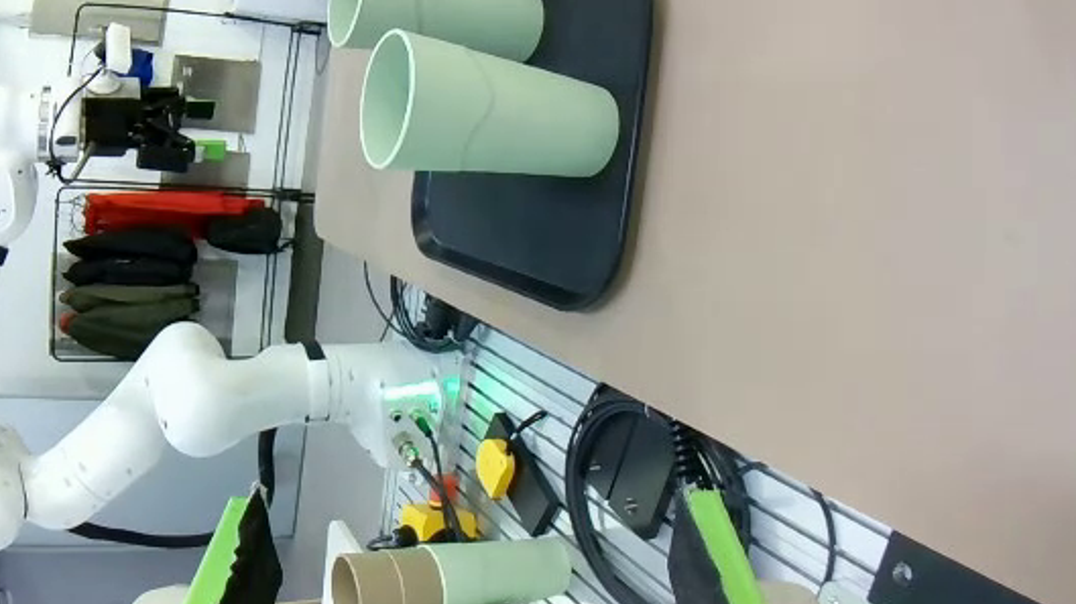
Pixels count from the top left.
Based on the image, is the mint cup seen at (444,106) more than 0.1m across? -> No
Vertically in the image, from the mint cup to the tray seen at (544,238): up or down? -> down
